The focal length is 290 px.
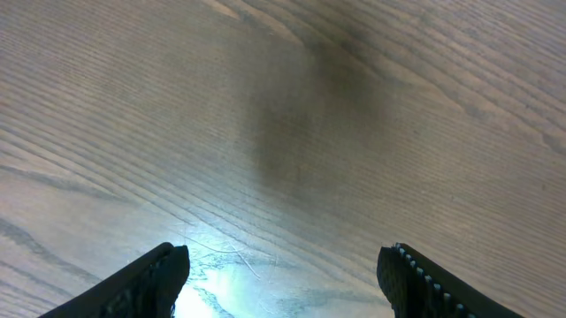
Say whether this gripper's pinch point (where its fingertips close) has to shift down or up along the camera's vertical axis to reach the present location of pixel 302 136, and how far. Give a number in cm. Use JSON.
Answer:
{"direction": "up", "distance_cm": 5.4}

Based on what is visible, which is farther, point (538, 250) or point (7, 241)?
point (538, 250)

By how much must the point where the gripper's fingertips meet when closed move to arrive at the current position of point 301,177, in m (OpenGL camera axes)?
(0.015, 0.018, -0.154)

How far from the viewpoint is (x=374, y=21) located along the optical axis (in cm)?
26.5

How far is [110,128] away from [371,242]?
24.3 centimetres

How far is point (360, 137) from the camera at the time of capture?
0.26 meters

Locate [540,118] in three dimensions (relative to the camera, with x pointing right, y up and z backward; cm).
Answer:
(24.2, 3.9, -26.9)

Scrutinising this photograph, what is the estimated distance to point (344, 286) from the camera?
0.24 m

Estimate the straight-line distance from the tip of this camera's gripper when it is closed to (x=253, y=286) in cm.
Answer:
16.4

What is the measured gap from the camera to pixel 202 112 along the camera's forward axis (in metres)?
0.25

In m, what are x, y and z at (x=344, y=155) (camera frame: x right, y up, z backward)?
(0.052, 0.003, -0.253)

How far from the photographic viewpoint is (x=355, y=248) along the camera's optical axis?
0.812 ft

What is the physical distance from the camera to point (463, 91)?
0.27m

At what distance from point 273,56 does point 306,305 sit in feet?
0.71

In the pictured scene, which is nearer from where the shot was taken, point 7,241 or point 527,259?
point 7,241

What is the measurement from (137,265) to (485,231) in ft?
0.94

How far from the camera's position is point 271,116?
0.25 m

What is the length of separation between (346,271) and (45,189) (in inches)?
10.24

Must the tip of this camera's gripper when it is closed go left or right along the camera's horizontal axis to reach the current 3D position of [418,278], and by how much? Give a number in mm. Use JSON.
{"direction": "right", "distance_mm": 37}

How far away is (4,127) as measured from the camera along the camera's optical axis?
236 millimetres

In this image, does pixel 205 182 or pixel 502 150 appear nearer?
pixel 205 182

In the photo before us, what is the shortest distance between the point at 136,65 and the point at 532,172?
1.218ft

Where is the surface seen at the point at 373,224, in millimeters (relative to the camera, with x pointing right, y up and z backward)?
(77, -57, -250)

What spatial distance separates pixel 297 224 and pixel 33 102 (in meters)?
0.24

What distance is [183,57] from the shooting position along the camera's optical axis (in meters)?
0.25
